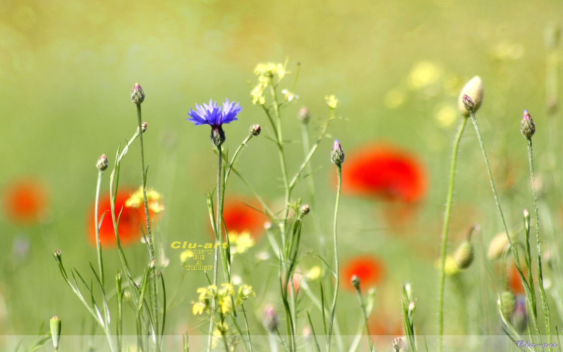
distance from the curved stalk at (445, 234) to the seed pod at (472, 94) is roughly 84 millimeters
The estimated distance from the blue cornflower at (215, 117) to the tall flower stalk at (138, 101) is 42 millimeters.
The blue cornflower is at a depth of 331 millimeters.
From the lens, the tall flower stalk at (138, 101) is about 329 millimeters away.
A string stretched from the spot at (466, 252) to the spot at (472, 98) would measure 105 millimeters.
